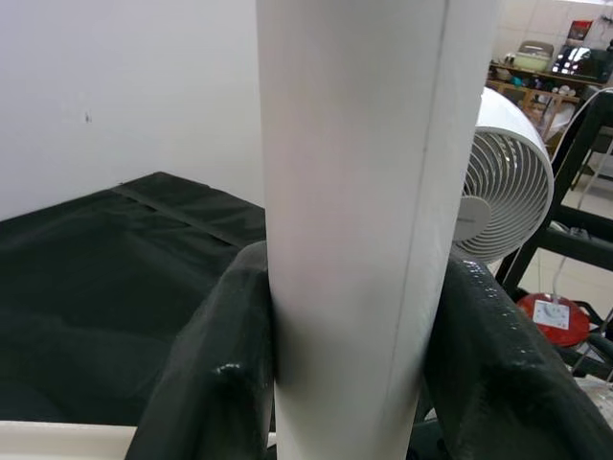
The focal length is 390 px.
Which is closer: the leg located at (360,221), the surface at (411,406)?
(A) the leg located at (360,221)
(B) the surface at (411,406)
(A)

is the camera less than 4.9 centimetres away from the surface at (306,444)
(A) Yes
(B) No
(B)

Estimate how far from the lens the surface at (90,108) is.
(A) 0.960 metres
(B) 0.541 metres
(B)

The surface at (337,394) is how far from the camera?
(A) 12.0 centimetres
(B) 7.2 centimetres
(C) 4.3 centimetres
(B)

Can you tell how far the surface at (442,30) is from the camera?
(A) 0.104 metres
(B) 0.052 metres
(B)

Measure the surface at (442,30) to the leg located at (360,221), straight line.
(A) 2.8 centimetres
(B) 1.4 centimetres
(A)

